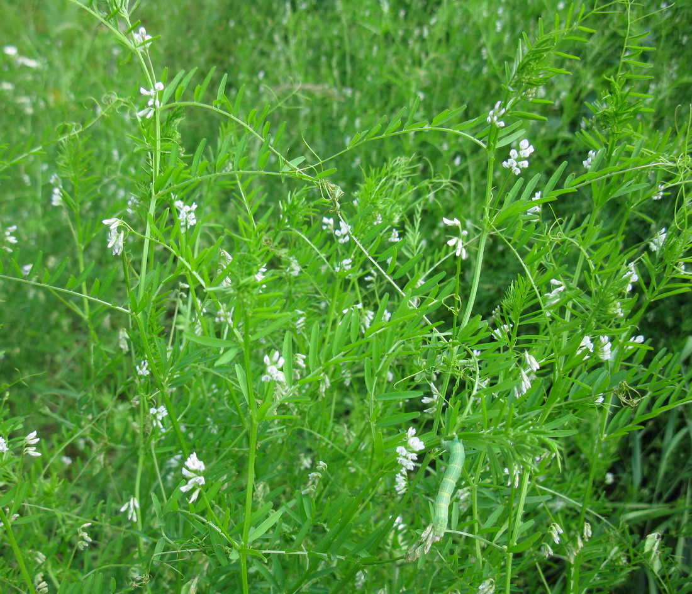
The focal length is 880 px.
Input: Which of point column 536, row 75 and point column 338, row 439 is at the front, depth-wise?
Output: point column 536, row 75
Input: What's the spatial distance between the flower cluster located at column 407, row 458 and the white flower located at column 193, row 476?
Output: 5.2 cm
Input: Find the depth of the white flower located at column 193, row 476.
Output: 21.0 cm
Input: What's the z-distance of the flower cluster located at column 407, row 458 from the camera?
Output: 21.4 cm
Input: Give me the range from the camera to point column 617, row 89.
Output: 23.3 cm
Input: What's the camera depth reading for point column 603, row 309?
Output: 21.8 cm
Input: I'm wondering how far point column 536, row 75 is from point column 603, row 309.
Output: 6.0 cm
